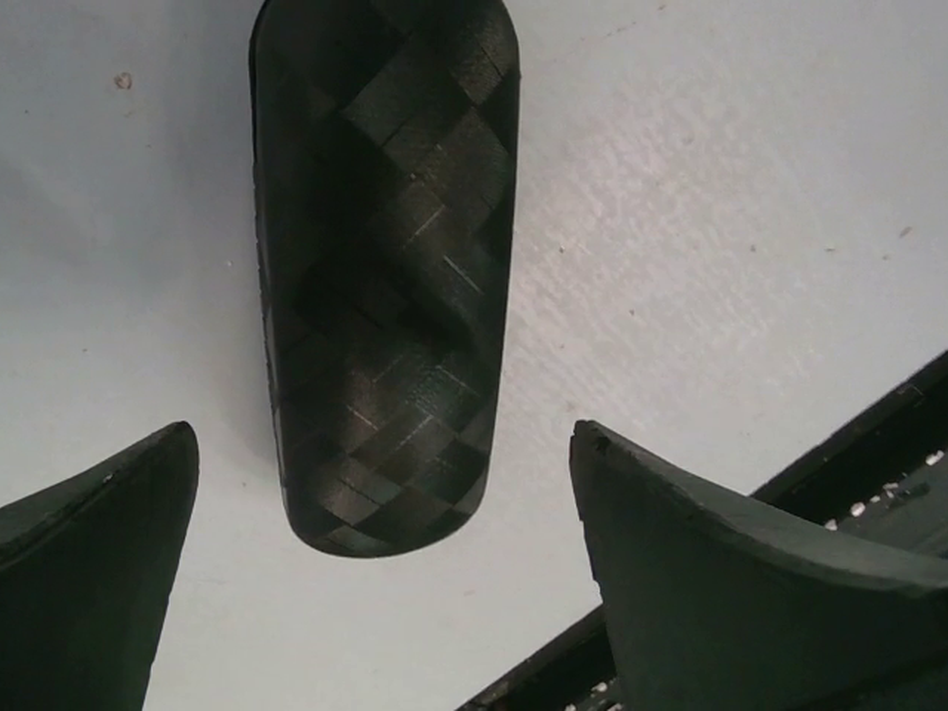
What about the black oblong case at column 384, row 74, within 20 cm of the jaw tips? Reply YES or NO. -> YES.
